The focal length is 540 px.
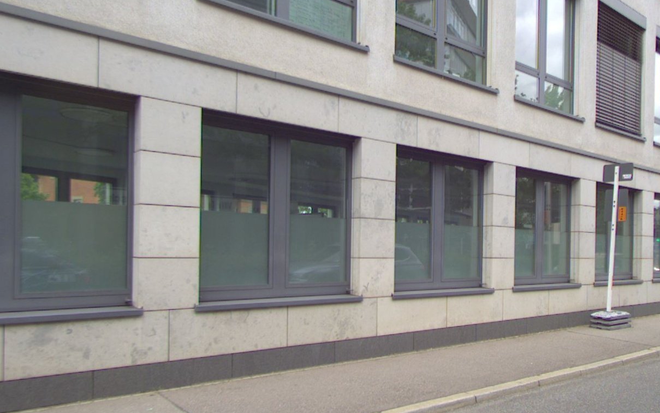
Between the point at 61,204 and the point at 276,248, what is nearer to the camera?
the point at 61,204

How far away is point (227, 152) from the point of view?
9732 millimetres

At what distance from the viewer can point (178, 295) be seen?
5.58 metres

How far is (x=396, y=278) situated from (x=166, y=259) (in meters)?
3.24

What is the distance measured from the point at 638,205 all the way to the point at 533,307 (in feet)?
15.6

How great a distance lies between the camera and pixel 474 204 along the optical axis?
8.79m

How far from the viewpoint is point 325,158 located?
1013 centimetres

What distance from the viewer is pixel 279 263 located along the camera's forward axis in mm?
6491

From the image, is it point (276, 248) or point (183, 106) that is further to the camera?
point (276, 248)

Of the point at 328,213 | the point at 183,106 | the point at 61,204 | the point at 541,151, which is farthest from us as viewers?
the point at 541,151

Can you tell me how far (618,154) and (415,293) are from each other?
6402 mm

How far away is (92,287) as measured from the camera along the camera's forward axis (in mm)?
5363

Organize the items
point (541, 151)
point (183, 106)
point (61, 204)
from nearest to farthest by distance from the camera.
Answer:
point (61, 204), point (183, 106), point (541, 151)

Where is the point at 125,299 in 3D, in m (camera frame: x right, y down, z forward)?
(-1.99, 0.89, 5.50)

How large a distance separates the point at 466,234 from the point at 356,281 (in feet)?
7.79

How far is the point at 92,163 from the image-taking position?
17.9 ft

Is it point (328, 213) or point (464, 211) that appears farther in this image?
point (464, 211)

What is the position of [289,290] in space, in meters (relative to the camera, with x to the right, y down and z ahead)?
(-0.48, 0.98, 6.52)

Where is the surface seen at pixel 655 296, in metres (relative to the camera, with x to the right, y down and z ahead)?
(7.54, 1.98, 11.74)

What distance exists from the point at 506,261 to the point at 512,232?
0.49 m

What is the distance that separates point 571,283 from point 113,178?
7.96m

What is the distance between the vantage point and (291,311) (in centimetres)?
630

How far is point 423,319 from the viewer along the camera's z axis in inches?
296
